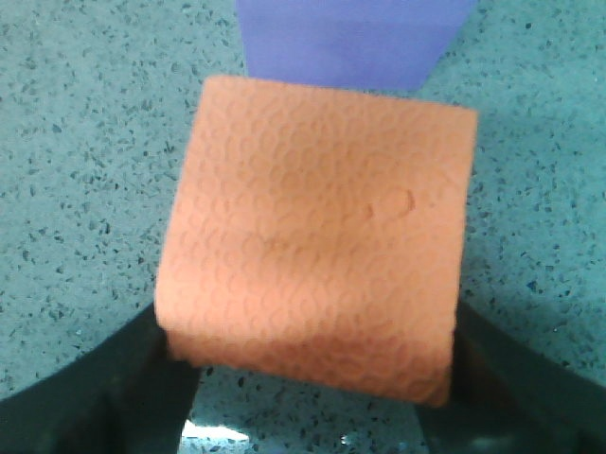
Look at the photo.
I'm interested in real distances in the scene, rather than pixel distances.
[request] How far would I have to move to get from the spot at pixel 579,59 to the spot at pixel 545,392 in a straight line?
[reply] around 14.6 centimeters
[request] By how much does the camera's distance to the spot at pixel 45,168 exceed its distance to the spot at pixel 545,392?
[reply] around 9.2 centimeters
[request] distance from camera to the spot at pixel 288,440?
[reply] around 14.7 centimeters
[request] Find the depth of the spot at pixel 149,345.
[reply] around 8.3 centimeters
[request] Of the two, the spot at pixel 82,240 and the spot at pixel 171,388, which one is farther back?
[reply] the spot at pixel 82,240
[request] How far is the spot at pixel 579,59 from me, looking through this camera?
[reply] around 17.1 centimeters
